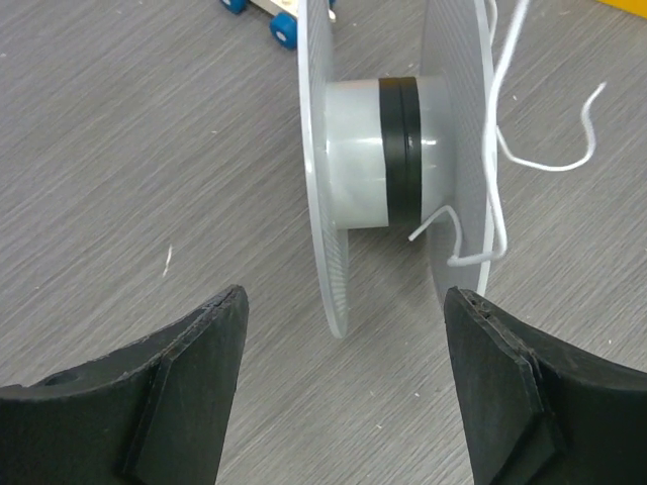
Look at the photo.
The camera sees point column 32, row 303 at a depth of 36 cm.
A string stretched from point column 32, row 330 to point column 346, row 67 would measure 33 cm.
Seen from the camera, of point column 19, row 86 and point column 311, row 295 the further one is point column 19, row 86.
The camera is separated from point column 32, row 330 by 35 cm.
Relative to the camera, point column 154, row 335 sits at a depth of 10 cm.
